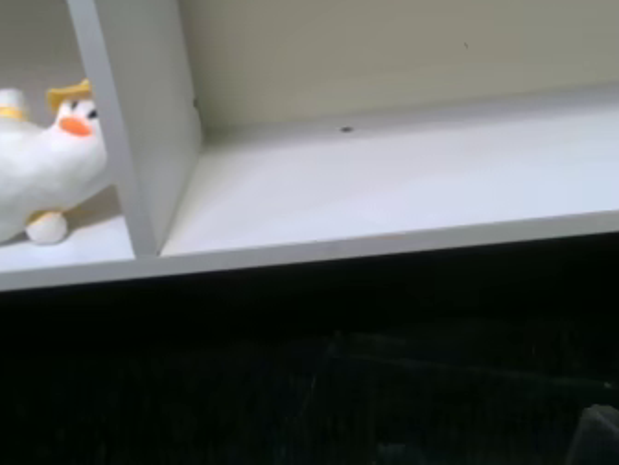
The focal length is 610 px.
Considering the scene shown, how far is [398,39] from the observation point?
44.2cm

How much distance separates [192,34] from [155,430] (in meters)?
0.274

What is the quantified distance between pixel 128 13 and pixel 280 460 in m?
0.243

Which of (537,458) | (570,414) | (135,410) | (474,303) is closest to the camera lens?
(537,458)

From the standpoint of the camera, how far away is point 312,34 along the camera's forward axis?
0.438 metres

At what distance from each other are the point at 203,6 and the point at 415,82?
0.544ft

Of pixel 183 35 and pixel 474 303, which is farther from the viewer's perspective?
pixel 183 35

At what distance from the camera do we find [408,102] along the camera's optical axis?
1.526 feet

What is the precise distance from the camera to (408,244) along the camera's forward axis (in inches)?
12.35

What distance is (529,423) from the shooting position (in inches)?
12.07

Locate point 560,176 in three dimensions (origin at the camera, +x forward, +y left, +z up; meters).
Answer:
(0.348, -0.142, 0.032)

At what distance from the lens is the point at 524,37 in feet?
1.455

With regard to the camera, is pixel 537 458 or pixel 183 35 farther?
pixel 183 35

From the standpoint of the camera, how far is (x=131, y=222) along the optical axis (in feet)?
1.023

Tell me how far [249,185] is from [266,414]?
13.9 centimetres

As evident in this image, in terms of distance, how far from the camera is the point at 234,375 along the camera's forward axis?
1.183 feet

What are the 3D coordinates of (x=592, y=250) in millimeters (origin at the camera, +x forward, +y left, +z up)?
(423, -194, -12)

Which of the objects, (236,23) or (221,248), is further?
(236,23)

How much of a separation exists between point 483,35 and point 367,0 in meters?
0.089

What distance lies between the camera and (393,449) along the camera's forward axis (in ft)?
0.989

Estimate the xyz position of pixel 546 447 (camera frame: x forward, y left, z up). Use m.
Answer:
(0.293, -0.113, -0.103)

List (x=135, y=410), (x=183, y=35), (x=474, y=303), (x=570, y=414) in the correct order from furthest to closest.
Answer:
(x=183, y=35), (x=474, y=303), (x=135, y=410), (x=570, y=414)

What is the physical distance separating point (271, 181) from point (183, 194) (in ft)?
0.184
